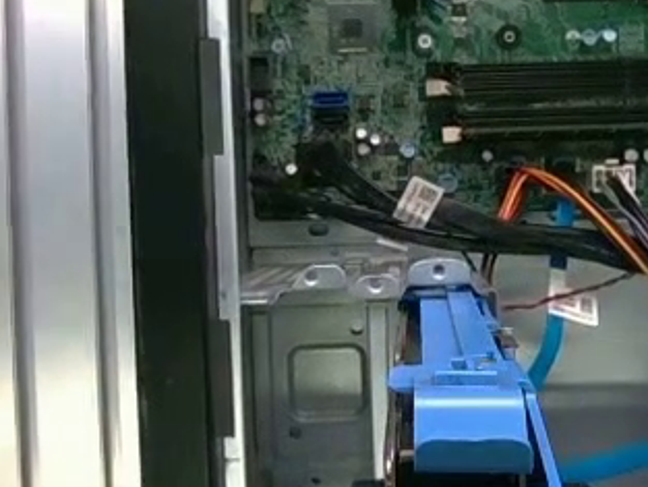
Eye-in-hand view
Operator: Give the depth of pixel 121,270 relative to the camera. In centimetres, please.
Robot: 40.5
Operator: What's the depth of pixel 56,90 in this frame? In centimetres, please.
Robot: 40.5
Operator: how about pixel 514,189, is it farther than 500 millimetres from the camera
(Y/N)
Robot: N
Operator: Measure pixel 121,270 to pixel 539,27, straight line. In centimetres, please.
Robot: 22.7
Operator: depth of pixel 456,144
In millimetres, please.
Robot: 365
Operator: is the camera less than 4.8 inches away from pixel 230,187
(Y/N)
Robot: N
